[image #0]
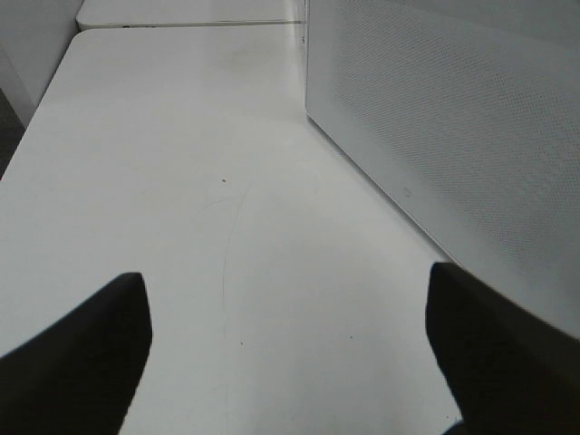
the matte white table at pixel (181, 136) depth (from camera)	54.8 centimeters
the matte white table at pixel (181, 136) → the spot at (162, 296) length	21.8 centimeters
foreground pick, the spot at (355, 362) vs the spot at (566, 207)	the spot at (566, 207)
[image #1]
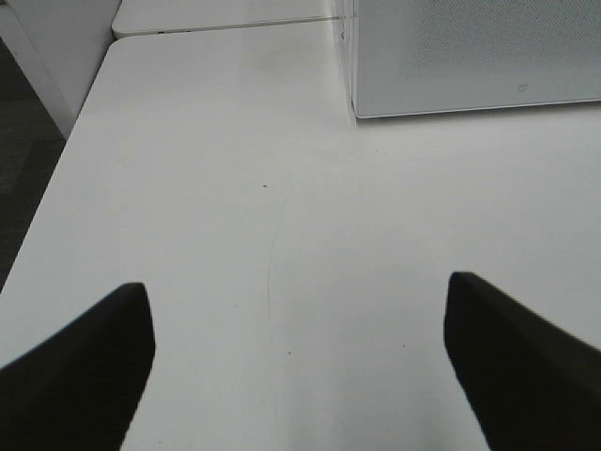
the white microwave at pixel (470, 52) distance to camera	46.7 centimeters
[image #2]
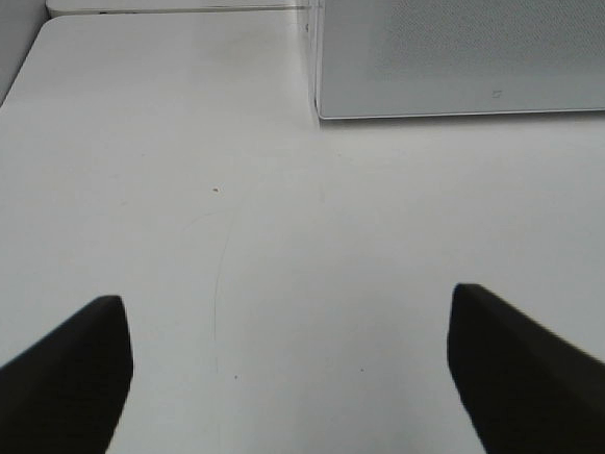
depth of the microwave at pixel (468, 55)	47.4 centimeters
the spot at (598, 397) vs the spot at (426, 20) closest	the spot at (598, 397)
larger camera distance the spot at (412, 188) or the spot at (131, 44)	the spot at (131, 44)
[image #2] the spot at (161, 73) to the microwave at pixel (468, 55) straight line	34.5 centimeters
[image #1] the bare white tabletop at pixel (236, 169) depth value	52.4 centimeters
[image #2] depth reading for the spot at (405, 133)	53.5 centimeters
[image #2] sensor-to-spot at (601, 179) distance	49.3 centimeters
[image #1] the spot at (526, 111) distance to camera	53.9 centimeters
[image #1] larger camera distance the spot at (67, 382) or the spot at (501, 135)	the spot at (501, 135)
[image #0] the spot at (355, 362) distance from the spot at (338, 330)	2.9 centimeters
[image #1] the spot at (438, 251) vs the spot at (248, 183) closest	the spot at (438, 251)
